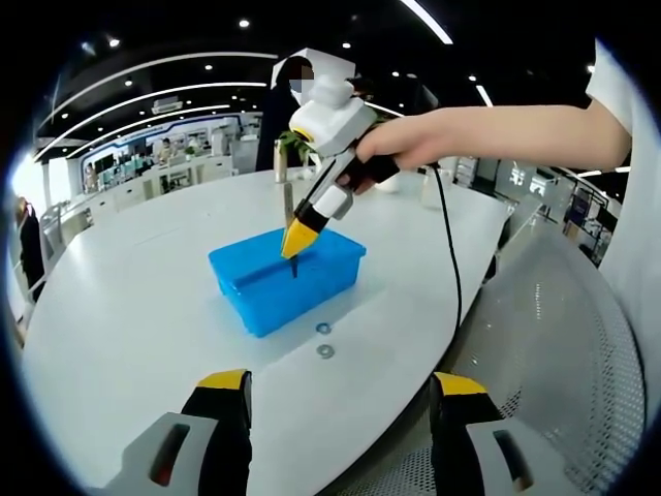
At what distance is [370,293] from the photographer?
290mm

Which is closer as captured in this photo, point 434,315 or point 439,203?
point 434,315

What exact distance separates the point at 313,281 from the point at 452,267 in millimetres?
271

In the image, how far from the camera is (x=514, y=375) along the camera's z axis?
14.2cm

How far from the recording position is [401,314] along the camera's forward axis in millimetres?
260

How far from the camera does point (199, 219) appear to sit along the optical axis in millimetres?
474

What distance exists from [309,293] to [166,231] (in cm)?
45.4

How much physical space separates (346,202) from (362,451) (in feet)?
0.744

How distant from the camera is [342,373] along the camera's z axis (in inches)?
7.37

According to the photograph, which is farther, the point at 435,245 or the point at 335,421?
the point at 435,245

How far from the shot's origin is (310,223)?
0.716 feet

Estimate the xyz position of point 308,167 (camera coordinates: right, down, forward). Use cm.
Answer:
(-14.8, -43.7, 87.8)

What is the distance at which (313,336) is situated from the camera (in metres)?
0.223

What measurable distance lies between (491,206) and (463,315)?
1019 mm

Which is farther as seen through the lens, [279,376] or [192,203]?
[192,203]

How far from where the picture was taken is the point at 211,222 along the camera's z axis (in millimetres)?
458

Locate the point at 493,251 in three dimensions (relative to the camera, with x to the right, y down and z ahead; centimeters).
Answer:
(37.3, -3.9, 44.5)
